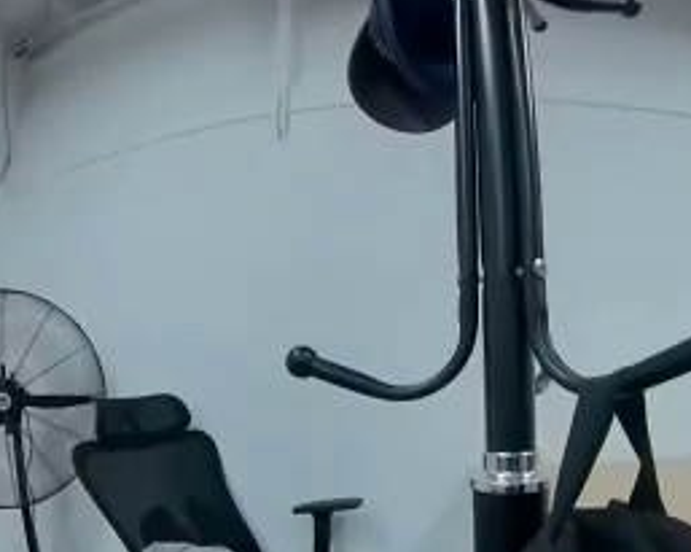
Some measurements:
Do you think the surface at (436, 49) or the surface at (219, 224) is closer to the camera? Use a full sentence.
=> Of the two, the surface at (436, 49) and the surface at (219, 224), the one nearest the camera is the surface at (436, 49).
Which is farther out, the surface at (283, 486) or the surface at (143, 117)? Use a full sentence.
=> Between the surface at (283, 486) and the surface at (143, 117), the more distant from the lens is the surface at (143, 117).
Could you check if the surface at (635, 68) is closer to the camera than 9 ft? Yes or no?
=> Yes.
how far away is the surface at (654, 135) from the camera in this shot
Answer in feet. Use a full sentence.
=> From the lens, the surface at (654, 135) is about 4.3 ft away.
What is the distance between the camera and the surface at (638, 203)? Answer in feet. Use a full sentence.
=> The surface at (638, 203) appears at a camera distance of 4.1 ft.
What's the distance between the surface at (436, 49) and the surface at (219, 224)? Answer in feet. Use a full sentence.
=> Taking depth into account, the surface at (436, 49) and the surface at (219, 224) are 4.7 ft apart.
